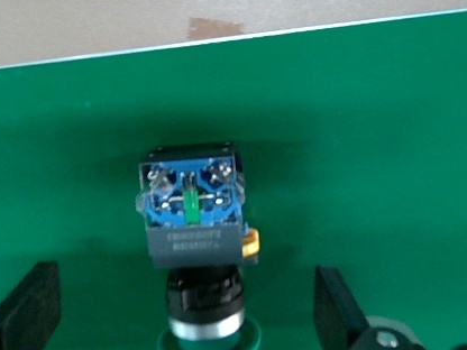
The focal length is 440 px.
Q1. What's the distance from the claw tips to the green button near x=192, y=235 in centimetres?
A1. About 2.7 cm

